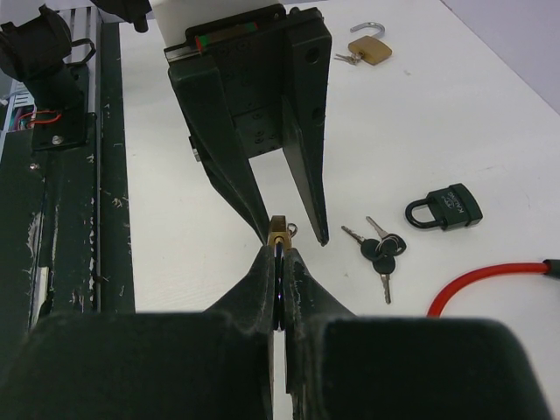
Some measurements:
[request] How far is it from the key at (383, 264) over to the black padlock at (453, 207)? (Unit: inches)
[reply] It's about 4.7in.
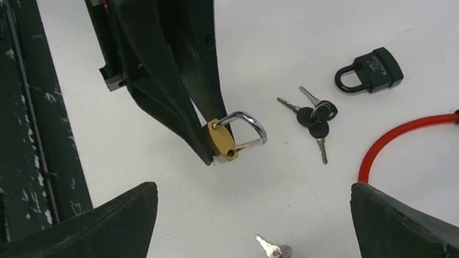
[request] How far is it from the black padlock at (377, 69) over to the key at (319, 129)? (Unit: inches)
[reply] It's about 4.7in.
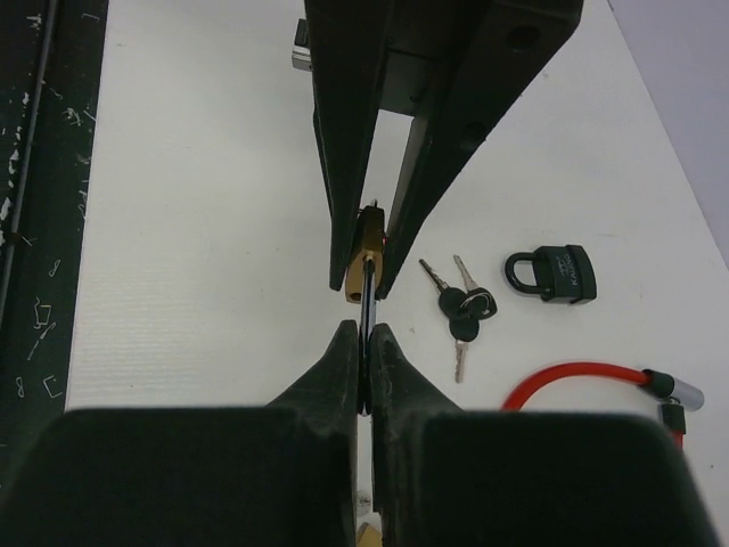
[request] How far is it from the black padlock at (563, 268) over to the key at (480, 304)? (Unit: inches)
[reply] It's about 3.8in.
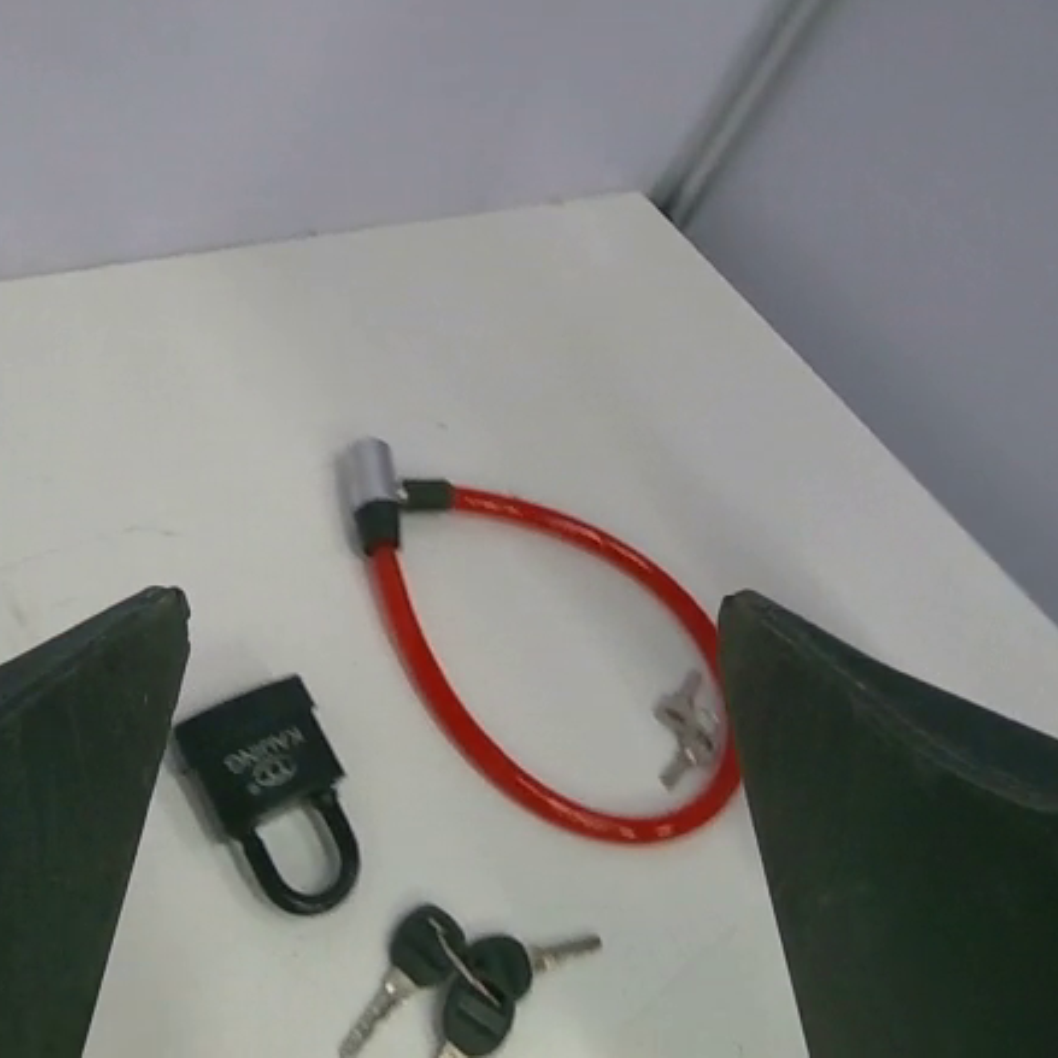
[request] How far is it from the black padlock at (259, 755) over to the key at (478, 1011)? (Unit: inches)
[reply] It's about 4.9in.
